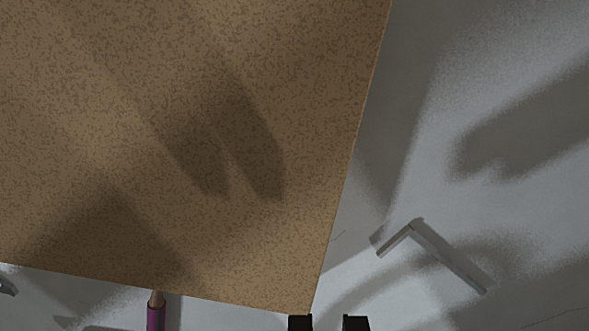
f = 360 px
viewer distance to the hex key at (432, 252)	16.2 cm
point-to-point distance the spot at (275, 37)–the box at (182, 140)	4.8 cm
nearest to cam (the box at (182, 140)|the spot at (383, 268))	The box at (182, 140)
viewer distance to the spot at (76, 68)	11.8 cm
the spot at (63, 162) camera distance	13.1 cm
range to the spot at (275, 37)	11.1 cm
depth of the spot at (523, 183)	15.1 cm
